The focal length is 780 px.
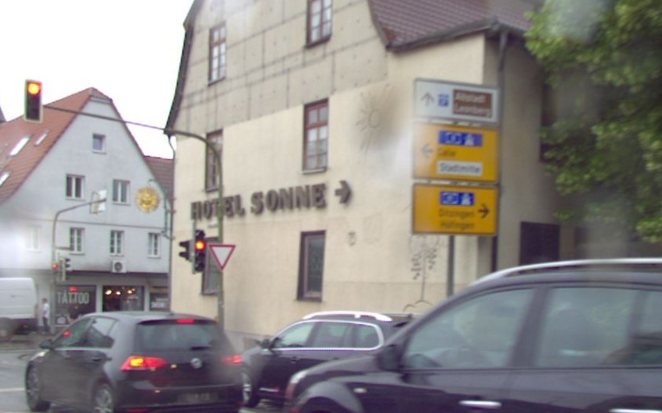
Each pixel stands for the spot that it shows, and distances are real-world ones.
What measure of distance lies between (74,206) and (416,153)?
96.3ft

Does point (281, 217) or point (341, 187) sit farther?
point (281, 217)

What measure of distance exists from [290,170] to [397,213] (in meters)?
4.21

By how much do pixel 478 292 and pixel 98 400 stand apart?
5817mm

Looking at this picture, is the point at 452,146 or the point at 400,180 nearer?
the point at 452,146

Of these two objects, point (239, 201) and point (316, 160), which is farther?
point (239, 201)

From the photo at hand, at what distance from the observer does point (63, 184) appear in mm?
38942

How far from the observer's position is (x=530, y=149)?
611 inches

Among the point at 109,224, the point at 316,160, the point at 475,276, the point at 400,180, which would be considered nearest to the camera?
the point at 475,276

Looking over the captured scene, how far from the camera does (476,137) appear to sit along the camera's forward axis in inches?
559

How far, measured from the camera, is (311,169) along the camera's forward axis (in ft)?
62.0

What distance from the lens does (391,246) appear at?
53.8 ft

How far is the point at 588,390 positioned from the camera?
3672mm

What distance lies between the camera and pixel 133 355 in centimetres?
853

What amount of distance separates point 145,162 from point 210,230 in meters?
20.7

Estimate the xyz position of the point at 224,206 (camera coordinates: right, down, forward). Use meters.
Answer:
(-2.92, 0.01, 21.37)

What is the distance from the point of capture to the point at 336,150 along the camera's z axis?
18.2 m

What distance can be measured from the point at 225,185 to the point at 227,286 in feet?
9.16

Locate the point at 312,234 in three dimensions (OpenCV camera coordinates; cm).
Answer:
(-47, 69, 1892)

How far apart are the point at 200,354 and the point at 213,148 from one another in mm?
15131

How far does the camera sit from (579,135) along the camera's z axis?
14811 mm

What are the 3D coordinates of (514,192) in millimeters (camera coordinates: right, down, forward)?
(3492, -249, 15095)

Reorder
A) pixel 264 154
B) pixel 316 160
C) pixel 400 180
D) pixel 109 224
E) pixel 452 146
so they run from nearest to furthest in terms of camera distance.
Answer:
pixel 452 146, pixel 400 180, pixel 316 160, pixel 264 154, pixel 109 224
